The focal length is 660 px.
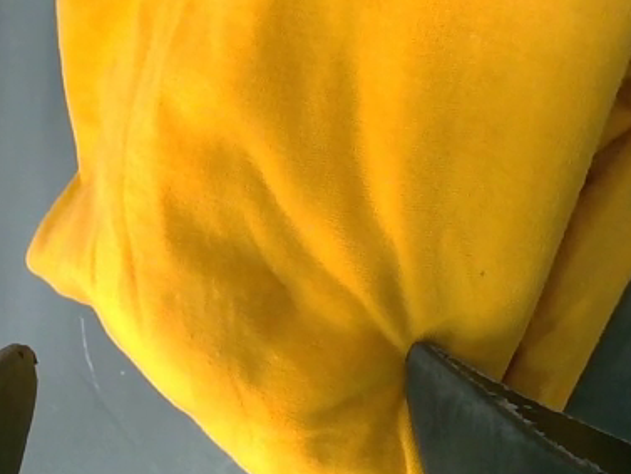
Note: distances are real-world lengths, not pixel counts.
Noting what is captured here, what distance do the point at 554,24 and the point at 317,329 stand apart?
0.245 feet

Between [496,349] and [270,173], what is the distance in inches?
2.26

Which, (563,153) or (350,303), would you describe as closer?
(563,153)

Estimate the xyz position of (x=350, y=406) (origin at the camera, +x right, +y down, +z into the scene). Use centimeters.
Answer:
(0.7, 3.7, 14.3)

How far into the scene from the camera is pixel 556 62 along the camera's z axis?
99 millimetres

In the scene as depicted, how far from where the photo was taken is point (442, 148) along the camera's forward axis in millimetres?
116

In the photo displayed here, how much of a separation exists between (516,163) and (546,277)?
21 millimetres

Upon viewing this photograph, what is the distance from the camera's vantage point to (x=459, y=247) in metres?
0.12

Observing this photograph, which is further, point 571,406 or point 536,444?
point 571,406

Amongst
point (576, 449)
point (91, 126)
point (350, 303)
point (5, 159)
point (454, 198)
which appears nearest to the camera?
point (576, 449)

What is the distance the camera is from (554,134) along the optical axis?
0.10 m

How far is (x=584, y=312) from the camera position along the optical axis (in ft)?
0.40

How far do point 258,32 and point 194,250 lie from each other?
2.01 inches

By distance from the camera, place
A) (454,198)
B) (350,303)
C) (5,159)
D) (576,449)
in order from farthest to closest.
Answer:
(5,159)
(350,303)
(454,198)
(576,449)

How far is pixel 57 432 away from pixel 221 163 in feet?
0.85

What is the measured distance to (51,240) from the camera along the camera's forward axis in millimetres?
216

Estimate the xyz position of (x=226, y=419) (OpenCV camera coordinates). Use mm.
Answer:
(-22, 45, 159)

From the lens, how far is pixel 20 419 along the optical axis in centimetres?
12.8

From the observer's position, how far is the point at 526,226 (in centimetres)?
10.8

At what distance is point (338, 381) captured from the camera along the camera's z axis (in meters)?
0.14

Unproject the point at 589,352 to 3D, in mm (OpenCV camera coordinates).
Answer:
(51, 22, 127)

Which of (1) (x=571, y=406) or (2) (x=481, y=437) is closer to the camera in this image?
(2) (x=481, y=437)

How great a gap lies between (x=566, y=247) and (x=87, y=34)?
14.7 cm
